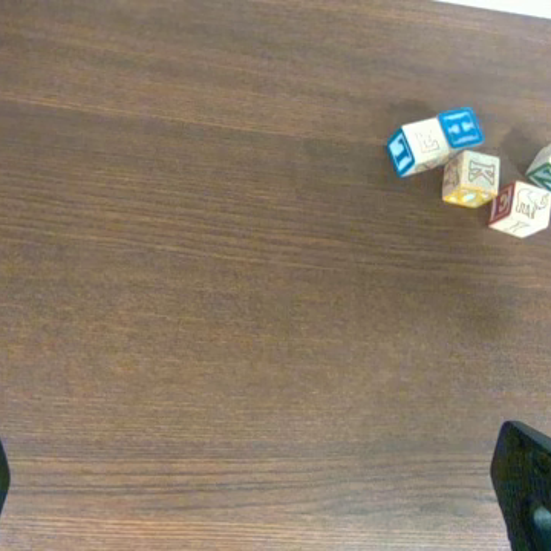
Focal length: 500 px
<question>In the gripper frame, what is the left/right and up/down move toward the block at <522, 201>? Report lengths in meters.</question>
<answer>right by 0.201, down by 0.040</answer>
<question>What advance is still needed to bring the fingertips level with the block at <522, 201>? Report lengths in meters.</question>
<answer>0.287</answer>
